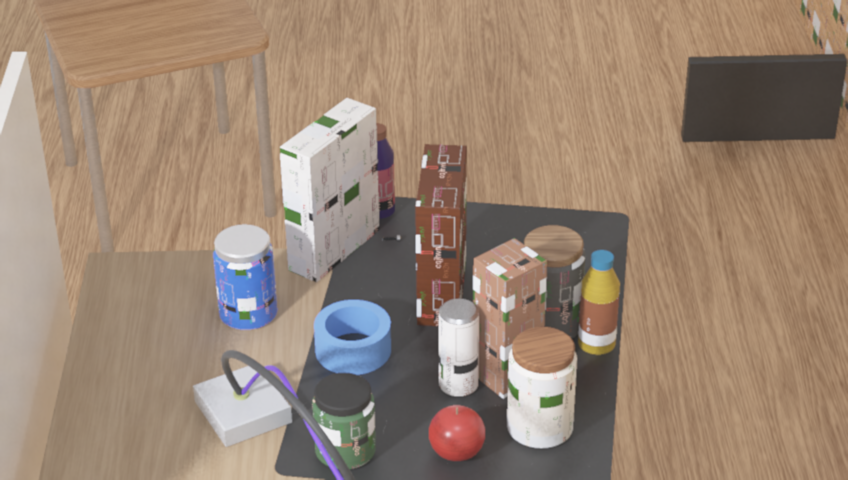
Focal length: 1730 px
Estimate the distance from the camera to the surface at (475, 188). Round it. The camera is 13 feet from the surface at (475, 188).
How far away from the viewer does the jar at (541, 387) sit? Round it. The camera is 7 feet from the jar at (541, 387).
Is the gap between the camera and the surface at (210, 355) smaller than 4 feet? No.
Determine whether the surface at (832, 119) is positioned at a distance of less than 6 feet from the camera. No.
